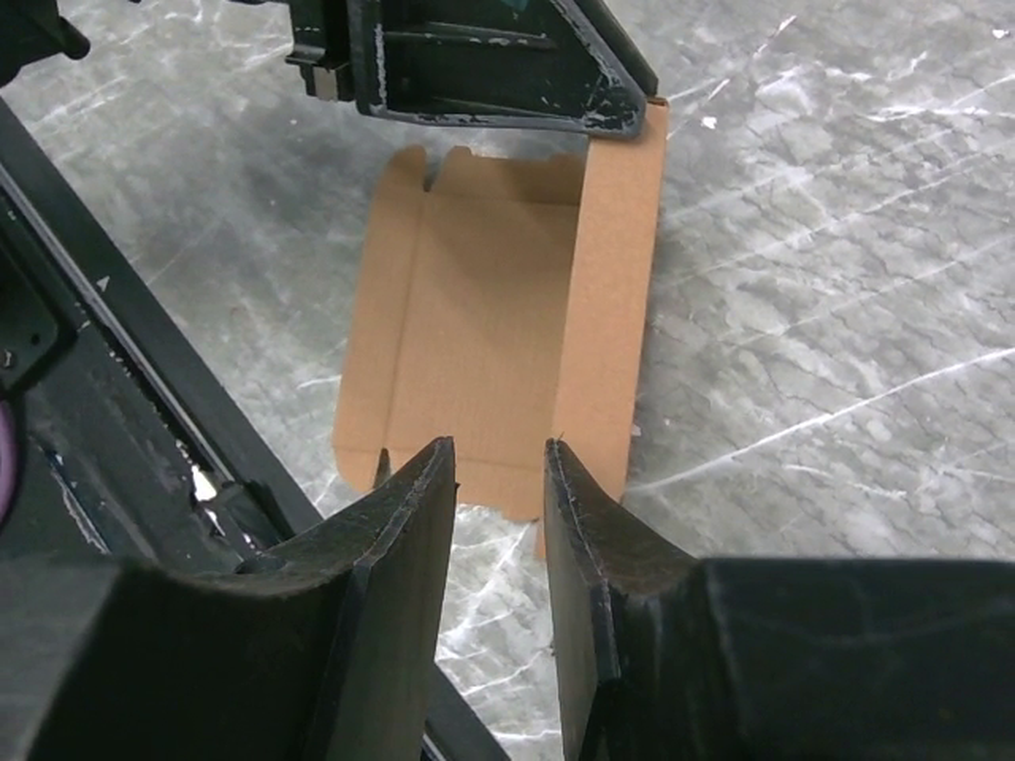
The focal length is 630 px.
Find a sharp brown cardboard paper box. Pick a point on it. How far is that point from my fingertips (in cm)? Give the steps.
Where the fingertips would meet: at (496, 454), depth ≈ 14.9 cm
Sharp brown cardboard paper box: at (501, 292), depth ≈ 28.7 cm
Ahead = object depth − fingertip depth = 28.7 − 14.9 = 13.8 cm
Right of the fingertips ≈ -0.2 cm
Down from the fingertips ≈ -5.7 cm
Distance = √(ahead² + right² + down²) = √(13.8² + (-0.2)² + (-5.7)²) = 14.9 cm
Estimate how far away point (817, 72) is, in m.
0.273
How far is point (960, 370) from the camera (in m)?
0.247
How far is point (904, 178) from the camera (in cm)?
26.0
